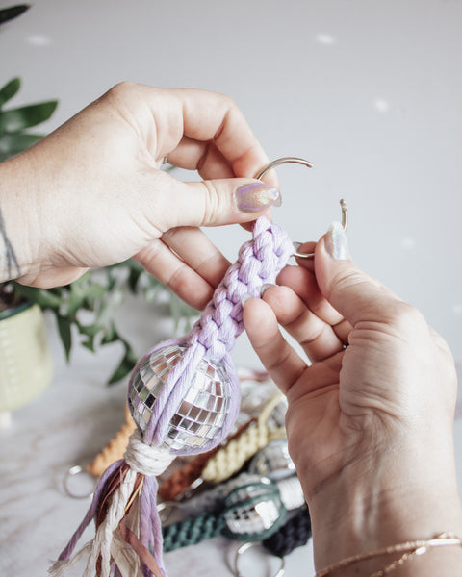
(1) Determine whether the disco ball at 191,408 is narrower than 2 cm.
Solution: No.
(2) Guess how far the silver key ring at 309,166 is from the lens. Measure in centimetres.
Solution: 30.4 cm.
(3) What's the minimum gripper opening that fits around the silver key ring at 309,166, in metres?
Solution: 0.040 m.
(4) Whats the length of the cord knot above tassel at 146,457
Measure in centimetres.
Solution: 1.7 cm.
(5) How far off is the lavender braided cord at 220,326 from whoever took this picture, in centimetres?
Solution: 29.8 cm.
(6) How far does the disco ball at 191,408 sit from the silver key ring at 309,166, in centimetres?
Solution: 11.0 cm.
